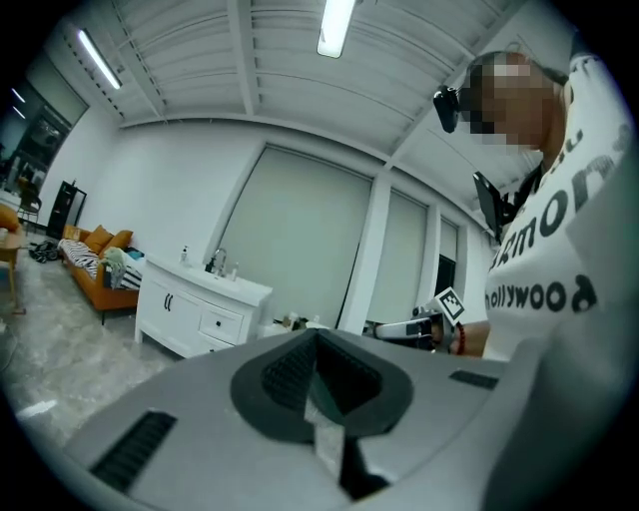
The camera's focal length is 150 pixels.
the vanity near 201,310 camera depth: 0.84 m
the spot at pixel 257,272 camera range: 1.58 m
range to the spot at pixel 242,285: 1.26 m
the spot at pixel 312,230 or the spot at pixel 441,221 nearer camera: The spot at pixel 312,230
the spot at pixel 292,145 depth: 1.73 m
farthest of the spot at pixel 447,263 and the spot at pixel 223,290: The spot at pixel 447,263
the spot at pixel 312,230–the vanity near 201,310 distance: 1.33 m
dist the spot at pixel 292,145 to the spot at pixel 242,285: 1.85 m
